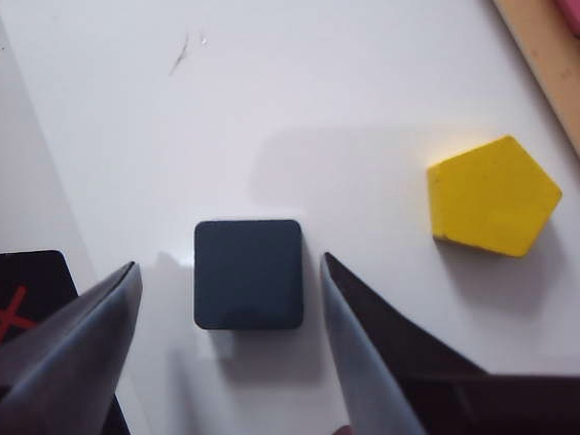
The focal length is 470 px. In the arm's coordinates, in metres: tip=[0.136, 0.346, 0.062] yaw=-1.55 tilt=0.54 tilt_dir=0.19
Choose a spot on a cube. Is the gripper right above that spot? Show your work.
Cube: at (248, 274)
Where the gripper would land: (229, 270)
Gap right in the image ≈ 0.006 m
Gap up in the image ≈ -0.001 m
Image right, in the arm's axes = (cos(yaw), sin(yaw)) = (cos(-1.55), sin(-1.55)) = (0.021, -1.000)
Image up, in the arm's axes = (-sin(yaw), cos(yaw)) = (1.000, 0.021)
Move = gap right × image right + gap up × image up = 0.006 × (0.021, -1.000) + (-0.001) × (1.000, 0.021) = (-0.001, -0.006) m
New position = tip + move = (0.136, 0.346) + (-0.001, -0.006) = (0.135, 0.340) m
Distance to move = √((-0.001)² + (-0.006)²) = 0.006 m
Lined up (within 0.02 m)? 0.006 < 0.02, so yes
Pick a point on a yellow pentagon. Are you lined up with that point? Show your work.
Yellow pentagon: at (493, 196)
Where the gripper would land: (229, 270)
Gap right in the image ≈ 0.075 m
Gap up in the image ≈ 0.026 m
Image right, in the arm's axes = (cos(yaw), sin(yaw)) = (cos(-1.55), sin(-1.55)) = (0.021, -1.000)
Image up, in the arm's axes = (-sin(yaw), cos(yaw)) = (1.000, 0.021)
Move = gap right × image right + gap up × image up = 0.075 × (0.021, -1.000) + 0.026 × (1.000, 0.021) = (0.028, -0.074) m
New position = tip + move = (0.136, 0.346) + (0.028, -0.074) = (0.164, 0.272) m
Distance to move = √(0.028² + (-0.074)²) = 0.079 m
Lined up (within 0.02 m)? 0.079 ≥ 0.02, so no
